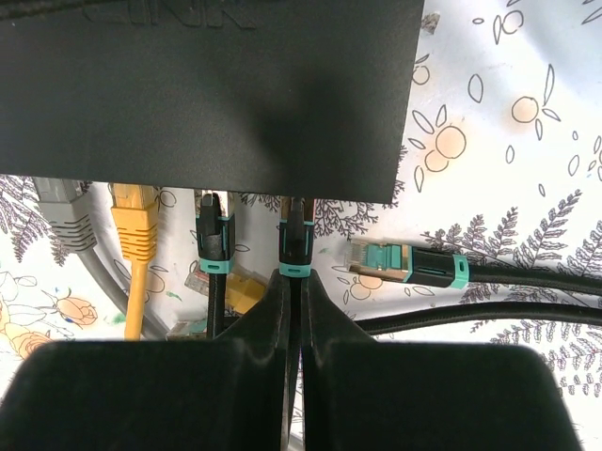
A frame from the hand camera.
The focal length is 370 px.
I need the actual distance from the spot at [432, 30] to the spot at [118, 273], not the on-screen one. In mm, please. -> about 151 mm
Please estimate how far the spot at [429, 159] lies from the spot at [25, 334]. In mm, please. -> about 205 mm
Give the depth of the spot at [118, 273] relative to the camera. In mm, please. -> about 160 mm
